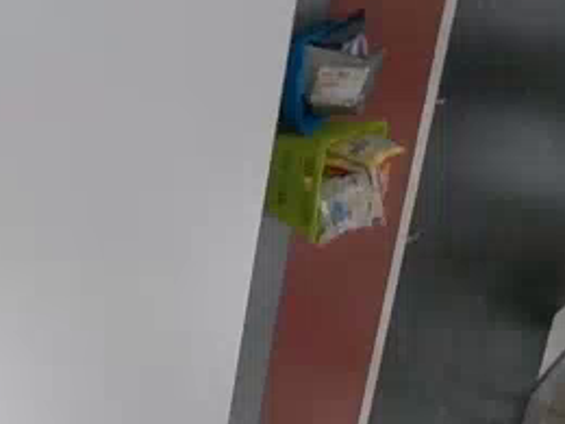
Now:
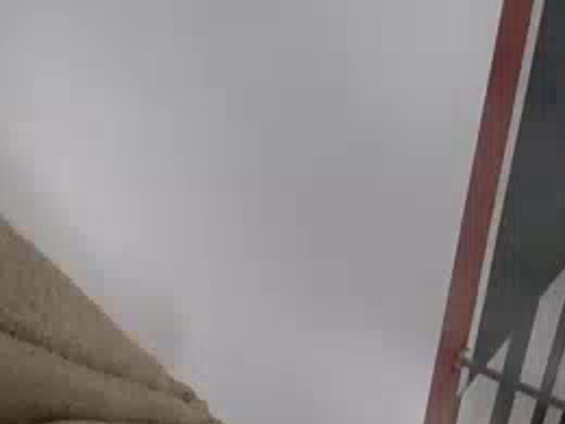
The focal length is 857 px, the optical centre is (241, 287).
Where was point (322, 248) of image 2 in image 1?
out of view
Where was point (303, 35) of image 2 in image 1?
out of view
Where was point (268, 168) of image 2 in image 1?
out of view
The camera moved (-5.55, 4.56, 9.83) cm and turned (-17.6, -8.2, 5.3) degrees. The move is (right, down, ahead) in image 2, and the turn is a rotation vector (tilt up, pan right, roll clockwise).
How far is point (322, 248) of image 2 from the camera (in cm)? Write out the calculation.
In image 1: out of view, so can't triangulate
Depth ≈ 42.4 cm
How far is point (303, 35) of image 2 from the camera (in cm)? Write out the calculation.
In image 1: out of view, so can't triangulate
Depth ≈ 34.0 cm
